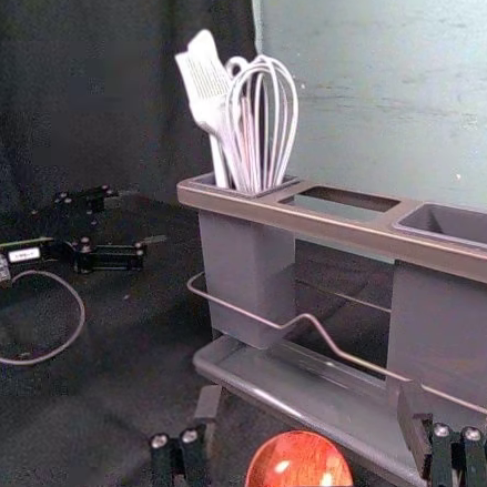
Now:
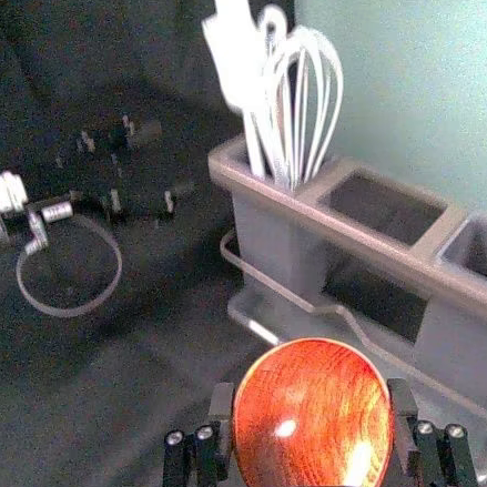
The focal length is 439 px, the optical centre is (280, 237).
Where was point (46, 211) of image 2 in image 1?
[12, 254]
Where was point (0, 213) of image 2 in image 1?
out of view
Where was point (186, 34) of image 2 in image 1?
[170, 151]
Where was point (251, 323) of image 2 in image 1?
[219, 371]
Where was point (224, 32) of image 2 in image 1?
[193, 58]
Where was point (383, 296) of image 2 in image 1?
[360, 350]
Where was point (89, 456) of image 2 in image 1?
out of view
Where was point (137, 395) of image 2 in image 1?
[83, 451]
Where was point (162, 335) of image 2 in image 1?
[120, 391]
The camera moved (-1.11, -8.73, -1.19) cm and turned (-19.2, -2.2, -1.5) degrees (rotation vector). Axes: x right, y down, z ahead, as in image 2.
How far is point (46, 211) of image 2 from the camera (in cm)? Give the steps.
In image 1: (12, 254)
Lens distortion: small
With the camera's turn undone = (12, 254) rotated by (19.2, 2.2, 1.5) degrees = (24, 97)
Parallax in y = 97 − 211 = -114 px
Pixels from centre = 97 − 237 = -140 px
Depth = (focal length × move down − pixels from centre × move ahead) / parallax = (439 × (-8.73) − (-140) × (-1.19)) / (-114) = (-3832.47 − 166.6) / (-114) = -3999.07 / (-114) = 35.1 cm
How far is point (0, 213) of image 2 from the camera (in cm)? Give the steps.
In image 1: out of view, so can't triangulate
Depth ≈ 32.4 cm
